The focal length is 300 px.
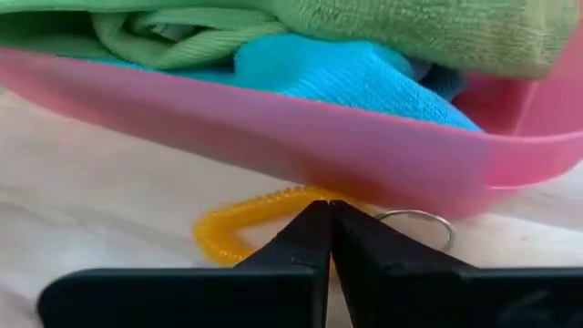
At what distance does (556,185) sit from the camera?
10.3 centimetres

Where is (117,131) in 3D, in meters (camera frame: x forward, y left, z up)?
(0.146, 0.088, 0.016)

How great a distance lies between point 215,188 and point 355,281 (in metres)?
0.069

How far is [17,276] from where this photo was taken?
0.361 ft

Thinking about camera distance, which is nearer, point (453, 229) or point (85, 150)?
point (453, 229)

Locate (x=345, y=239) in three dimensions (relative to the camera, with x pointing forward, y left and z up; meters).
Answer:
(0.081, -0.013, -0.020)

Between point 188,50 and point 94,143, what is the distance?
6.9 centimetres

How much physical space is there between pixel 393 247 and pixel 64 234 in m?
0.125

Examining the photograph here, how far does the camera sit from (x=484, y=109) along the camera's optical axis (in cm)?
12.4

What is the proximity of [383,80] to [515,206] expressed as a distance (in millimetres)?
63

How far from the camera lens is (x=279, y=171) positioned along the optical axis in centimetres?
11.9

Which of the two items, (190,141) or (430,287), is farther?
(190,141)

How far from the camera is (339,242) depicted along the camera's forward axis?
0.087 meters

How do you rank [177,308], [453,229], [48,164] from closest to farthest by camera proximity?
[177,308], [453,229], [48,164]

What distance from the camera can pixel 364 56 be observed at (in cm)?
9.7

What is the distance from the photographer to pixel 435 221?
10.6 centimetres

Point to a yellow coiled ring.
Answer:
(250, 223)

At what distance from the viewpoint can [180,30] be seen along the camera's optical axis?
5.13 inches
